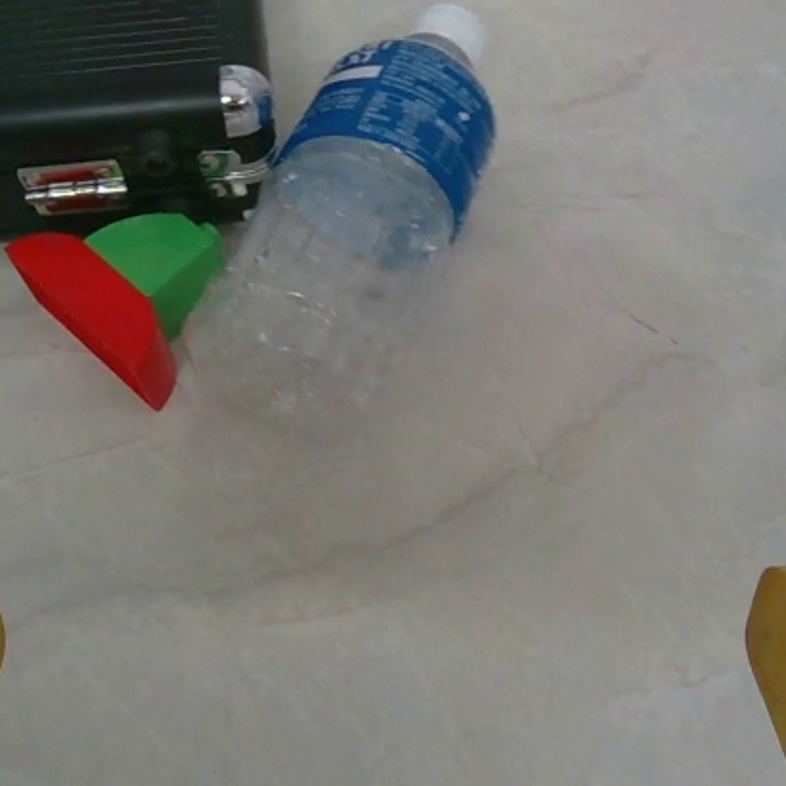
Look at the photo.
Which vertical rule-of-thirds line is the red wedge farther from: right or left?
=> Right.
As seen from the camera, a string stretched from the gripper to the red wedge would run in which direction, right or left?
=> Left.
